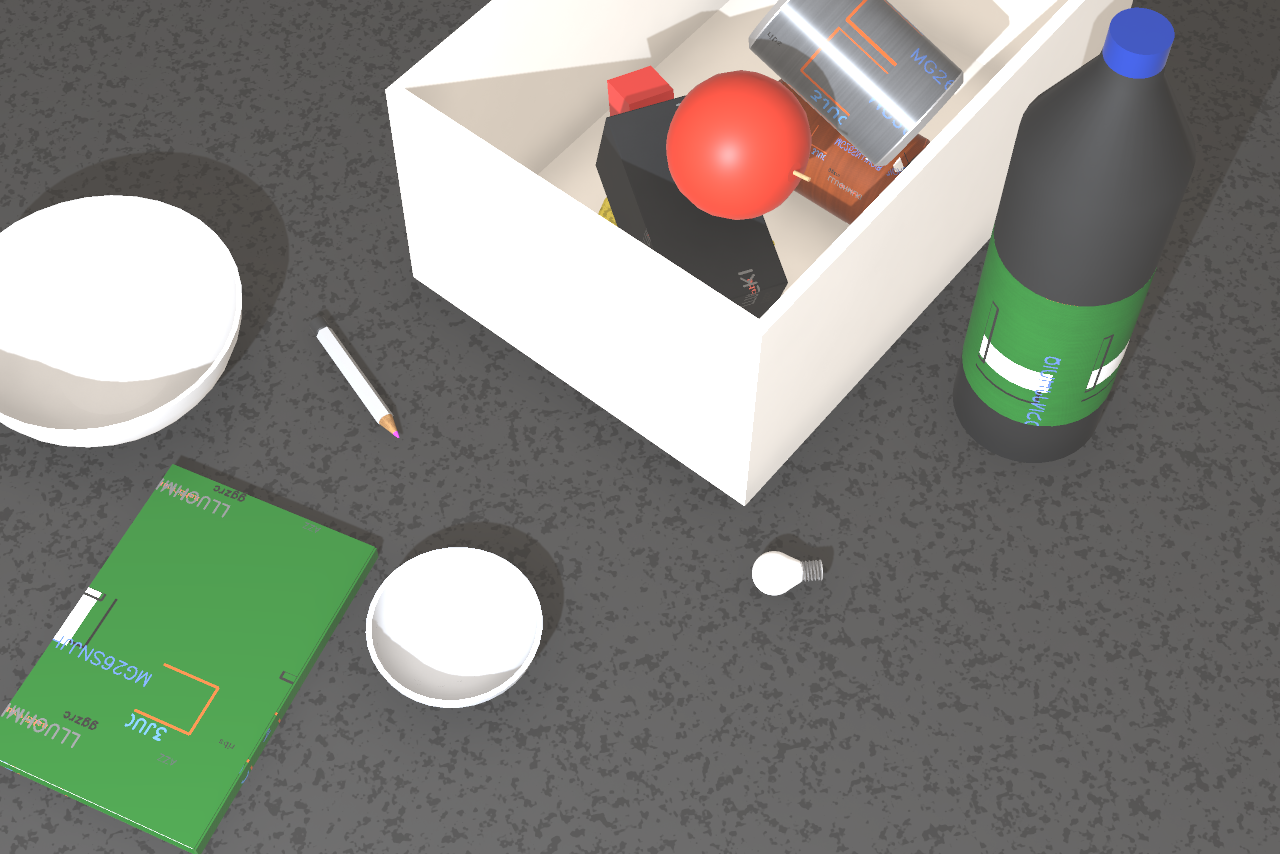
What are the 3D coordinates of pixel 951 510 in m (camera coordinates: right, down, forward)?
(0.180, 0.048, 1.128)

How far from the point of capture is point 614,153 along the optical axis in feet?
3.689

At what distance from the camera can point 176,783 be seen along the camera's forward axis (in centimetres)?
102.3

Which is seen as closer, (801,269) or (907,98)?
(907,98)

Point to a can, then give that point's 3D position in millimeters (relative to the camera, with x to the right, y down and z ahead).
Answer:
(858, 69), at (124, -203, 1112)

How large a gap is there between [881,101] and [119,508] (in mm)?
495

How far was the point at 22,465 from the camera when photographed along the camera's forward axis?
1141 millimetres

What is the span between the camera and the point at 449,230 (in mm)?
1139

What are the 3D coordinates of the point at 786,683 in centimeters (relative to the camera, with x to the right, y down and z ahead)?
(8.0, 14.0, 106.9)

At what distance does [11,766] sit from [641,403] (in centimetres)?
39.7

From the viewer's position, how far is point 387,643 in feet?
3.495

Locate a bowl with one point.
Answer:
(111, 319)

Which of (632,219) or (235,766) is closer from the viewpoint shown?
(235,766)

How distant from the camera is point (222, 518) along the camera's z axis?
111.0 centimetres

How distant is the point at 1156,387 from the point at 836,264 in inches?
10.54

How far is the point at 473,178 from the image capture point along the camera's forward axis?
3.530ft

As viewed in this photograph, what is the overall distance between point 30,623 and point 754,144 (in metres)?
0.478

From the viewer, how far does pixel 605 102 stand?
1278 mm

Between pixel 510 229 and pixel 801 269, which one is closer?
pixel 510 229
